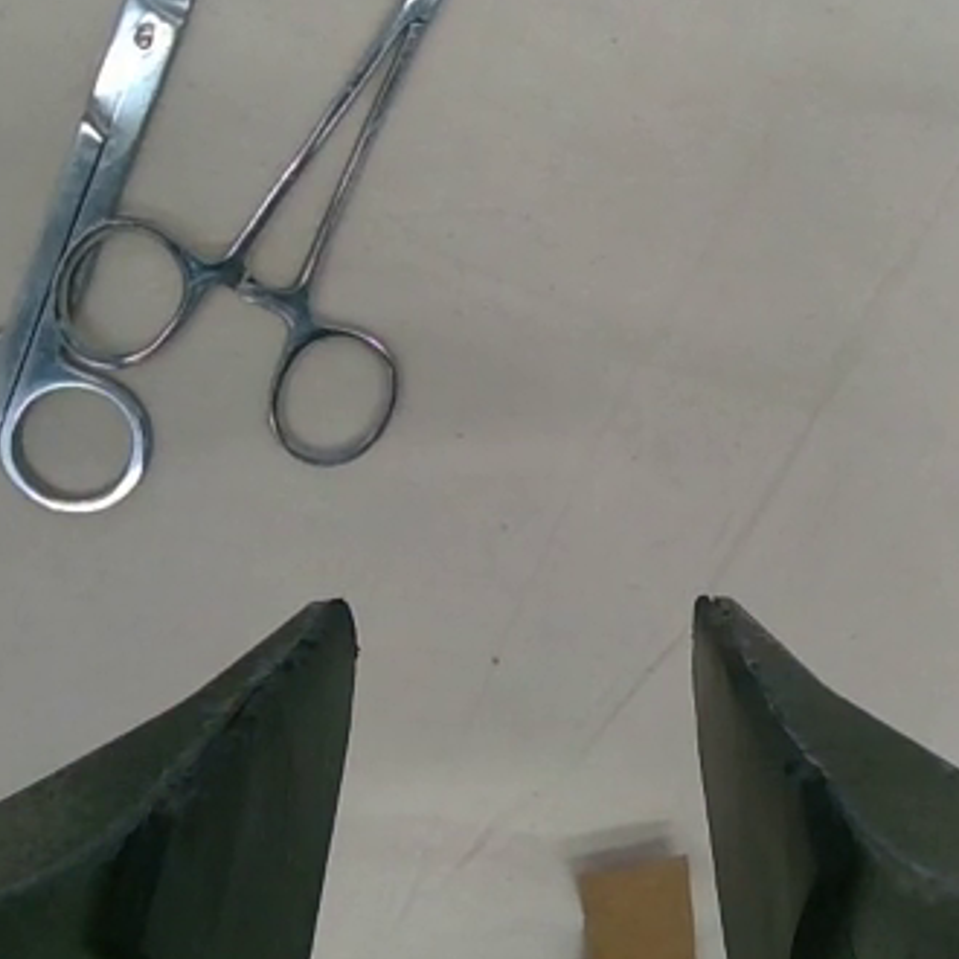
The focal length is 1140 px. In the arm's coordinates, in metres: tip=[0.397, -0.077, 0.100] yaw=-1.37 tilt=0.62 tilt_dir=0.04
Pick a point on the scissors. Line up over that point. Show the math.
Scissors: at (30, 367)
Spot straight below the gripper: (494, 454)
Error right in the picture ≈ -0.087 m
Error up in the picture ≈ 0.020 m
Picture right, in the arm's axes = (cos(yaw), sin(yaw)) = (cos(-1.37), sin(-1.37)) = (0.199, -0.980)
Picture up, in the arm's axes = (-sin(yaw), cos(yaw)) = (0.980, 0.199)
Move = error right × picture right + error up × picture up = -0.087 × (0.199, -0.980) + 0.020 × (0.980, 0.199) = (0.002, 0.089) m
Target = tip + move = (0.397, -0.077) + (0.002, 0.089) = (0.399, 0.012) m
Distance to move = √(0.002² + 0.089²) = 0.089 m
Lined up already (within 0.02 m)? 0.089 ≥ 0.02, so no
